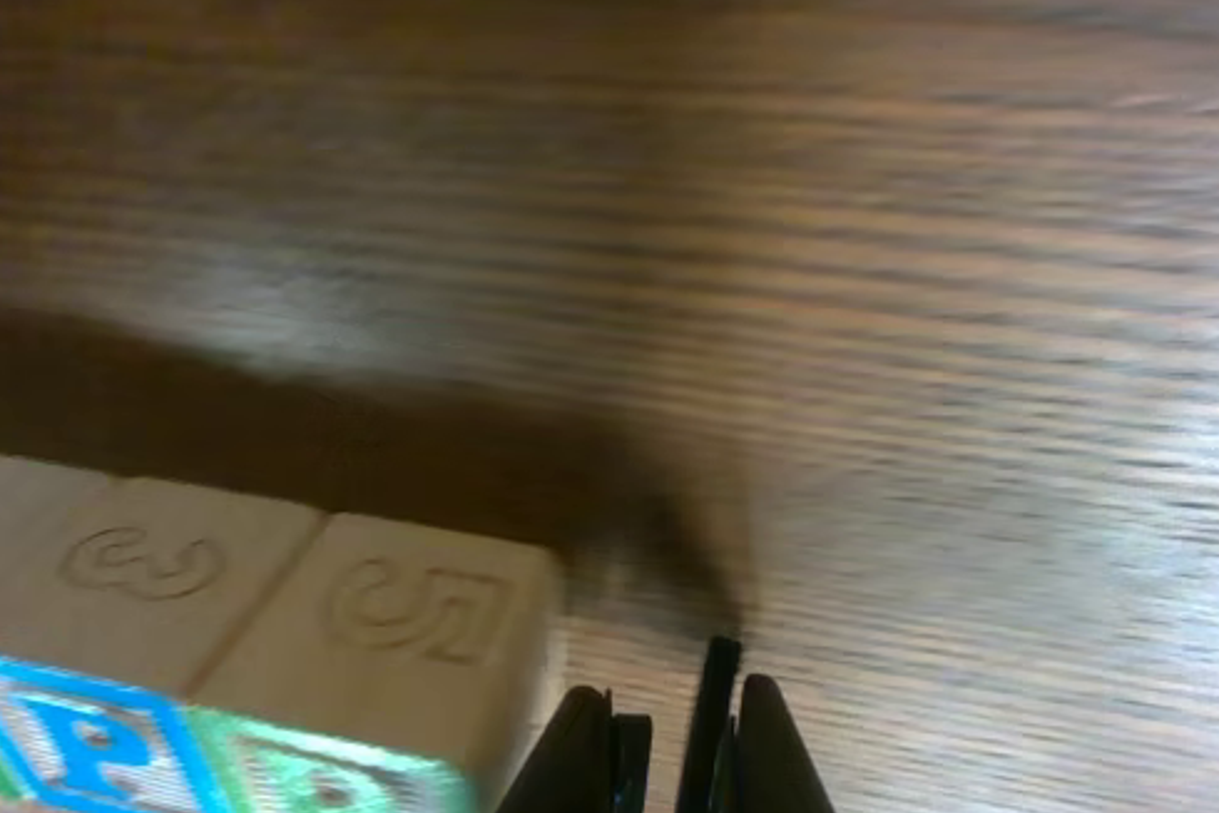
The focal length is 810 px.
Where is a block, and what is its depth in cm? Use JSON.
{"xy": [366, 694], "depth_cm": 8.0}
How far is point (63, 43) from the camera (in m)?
0.077
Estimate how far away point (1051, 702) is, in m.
0.095
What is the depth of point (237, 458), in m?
0.102
